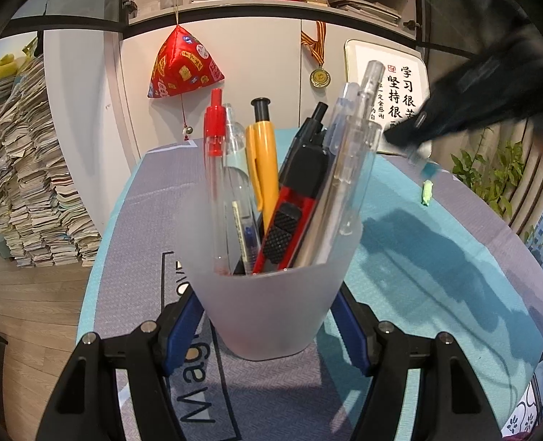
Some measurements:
The actual distance between the spot at pixel [358, 125] and the spot at pixel [354, 93] is close to 0.017 m.
The spot at pixel [425, 316] is at a depth of 0.132 m.
The camera is separated from the spot at pixel [98, 202] by 0.572 m.
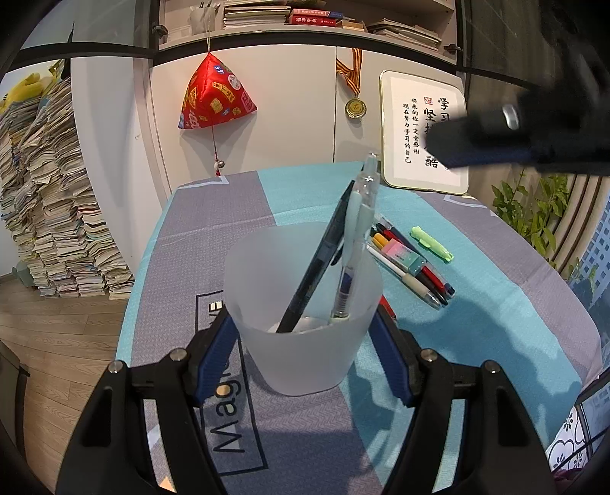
The actual distance between the spot at pixel [169, 279] and the spot at pixel [189, 146] is close to 0.498 m.
The spot at pixel [178, 180] is at a depth of 0.607 m.
The camera is separated from the spot at pixel [169, 279] by 0.220 m.
